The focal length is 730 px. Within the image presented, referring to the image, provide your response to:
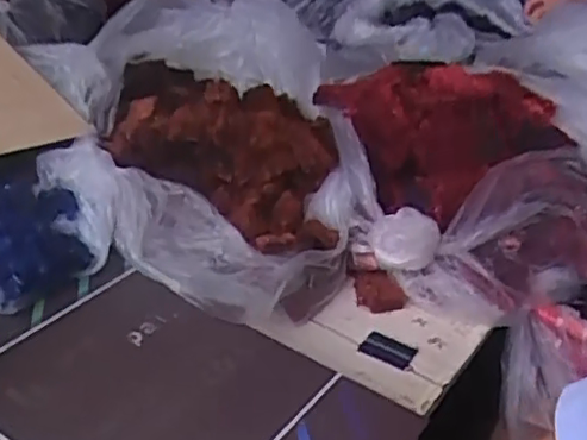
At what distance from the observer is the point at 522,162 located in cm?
90.2

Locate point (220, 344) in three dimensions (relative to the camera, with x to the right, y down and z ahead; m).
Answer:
(-0.063, 0.108, 0.639)

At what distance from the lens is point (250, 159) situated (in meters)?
0.86

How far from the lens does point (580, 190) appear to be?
36.51 inches

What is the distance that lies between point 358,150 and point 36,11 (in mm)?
564

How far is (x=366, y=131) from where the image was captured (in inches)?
36.21

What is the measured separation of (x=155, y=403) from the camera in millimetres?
627

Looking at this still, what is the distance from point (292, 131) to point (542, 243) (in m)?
0.33

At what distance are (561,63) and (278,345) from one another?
2.286 feet

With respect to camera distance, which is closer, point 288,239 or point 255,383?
point 255,383

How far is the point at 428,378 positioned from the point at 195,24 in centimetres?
67.2

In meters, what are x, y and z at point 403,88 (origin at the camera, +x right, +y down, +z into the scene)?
(0.141, -0.169, 0.945)

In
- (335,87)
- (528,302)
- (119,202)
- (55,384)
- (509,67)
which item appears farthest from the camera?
(509,67)

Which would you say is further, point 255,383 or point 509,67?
point 509,67

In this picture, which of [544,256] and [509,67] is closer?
[544,256]

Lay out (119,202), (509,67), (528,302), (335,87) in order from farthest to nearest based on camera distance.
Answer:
(509,67) → (335,87) → (528,302) → (119,202)

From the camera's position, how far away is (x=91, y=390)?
2.072 feet

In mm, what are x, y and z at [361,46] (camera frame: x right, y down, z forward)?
(106, -270, 1145)

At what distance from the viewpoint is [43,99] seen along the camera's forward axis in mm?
892

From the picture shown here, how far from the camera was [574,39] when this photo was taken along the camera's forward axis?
46.16 inches

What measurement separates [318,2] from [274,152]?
604mm

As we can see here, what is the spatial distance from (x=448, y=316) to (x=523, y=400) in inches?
6.98

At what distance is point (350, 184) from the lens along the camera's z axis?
2.881 ft
